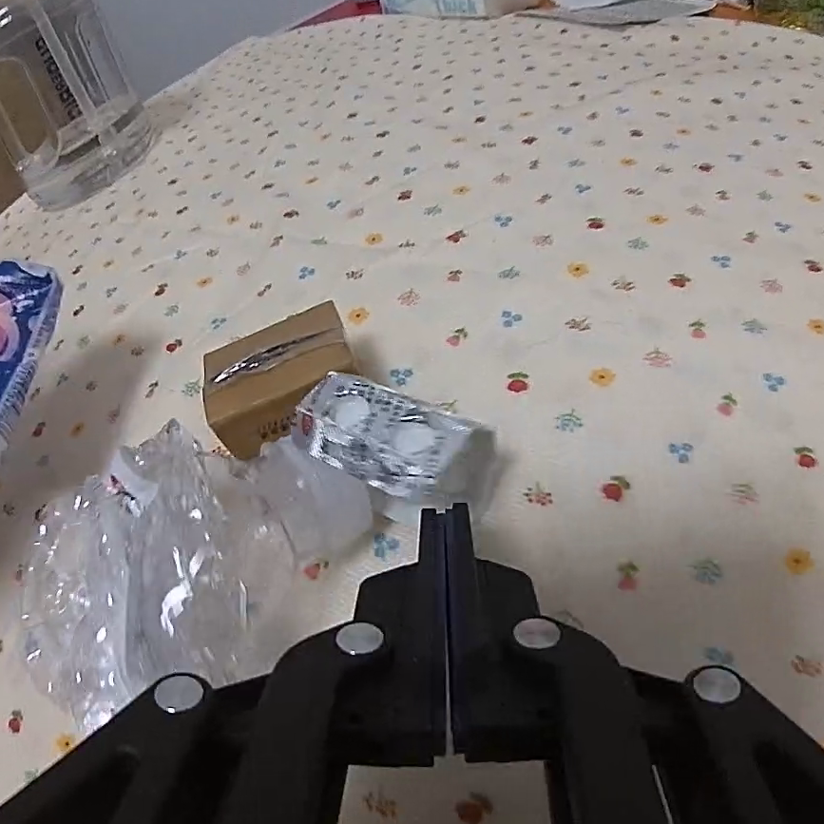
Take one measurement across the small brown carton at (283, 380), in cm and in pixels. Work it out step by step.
True size ≈ 4.6 cm
Endpoints: (205, 415), (351, 351)
Apparent size = √((351 - 205)² + (415 - 351)²) = 159 px
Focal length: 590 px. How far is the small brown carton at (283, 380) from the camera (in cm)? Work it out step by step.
Depth = focal length × true size / apparent size = 590 × 4.6 / 159 = 17.1 cm
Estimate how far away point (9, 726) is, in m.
0.121
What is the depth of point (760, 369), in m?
0.163
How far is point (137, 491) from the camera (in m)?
0.123
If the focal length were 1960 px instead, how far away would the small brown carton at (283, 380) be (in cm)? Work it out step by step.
Depth = focal length × true size / apparent size = 1960 × 4.6 / 159 = 56.7 cm
